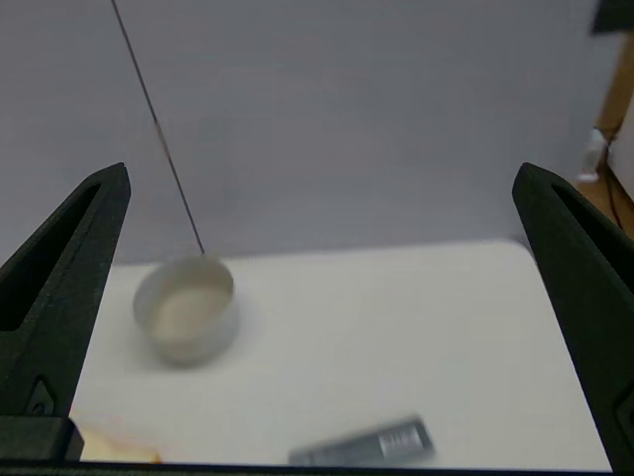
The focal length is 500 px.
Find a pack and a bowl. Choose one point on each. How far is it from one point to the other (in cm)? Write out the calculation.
Pack: at (367, 444), depth ≈ 43.6 cm
Bowl: at (187, 310), depth ≈ 58.1 cm
Difference in the image plane ≈ 20.1 cm
Depth difference = 58.1 − 43.6 = 14.5 cm
Total distance = √(difference in the image plane² + depth difference²) = √(20.1² + 14.5²) = 24.8 cm
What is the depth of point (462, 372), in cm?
49.2
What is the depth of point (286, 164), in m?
0.543
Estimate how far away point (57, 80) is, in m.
0.480
